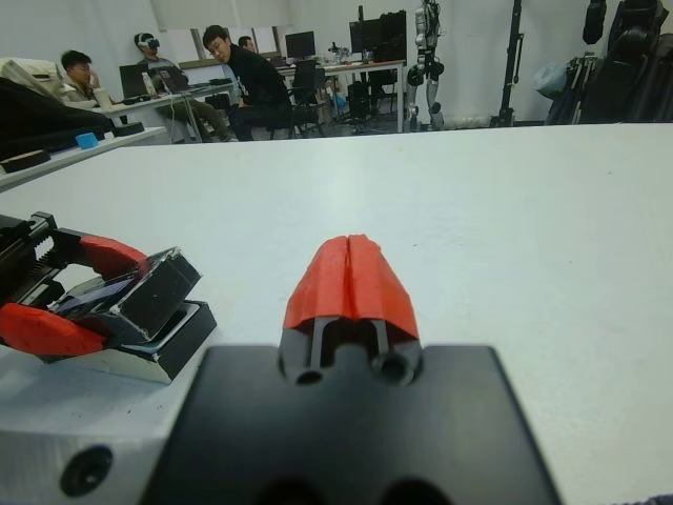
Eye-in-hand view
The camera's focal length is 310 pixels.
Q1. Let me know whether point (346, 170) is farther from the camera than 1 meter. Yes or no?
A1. no

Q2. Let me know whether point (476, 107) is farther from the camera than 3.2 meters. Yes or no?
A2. no

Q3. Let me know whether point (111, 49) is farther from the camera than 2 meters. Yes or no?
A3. yes

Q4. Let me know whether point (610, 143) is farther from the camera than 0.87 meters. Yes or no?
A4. no

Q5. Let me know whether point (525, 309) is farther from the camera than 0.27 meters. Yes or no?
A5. no

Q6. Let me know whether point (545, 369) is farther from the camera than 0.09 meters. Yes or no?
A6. yes

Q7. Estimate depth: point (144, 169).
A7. 0.561 meters

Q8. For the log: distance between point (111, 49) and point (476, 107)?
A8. 3.187 meters

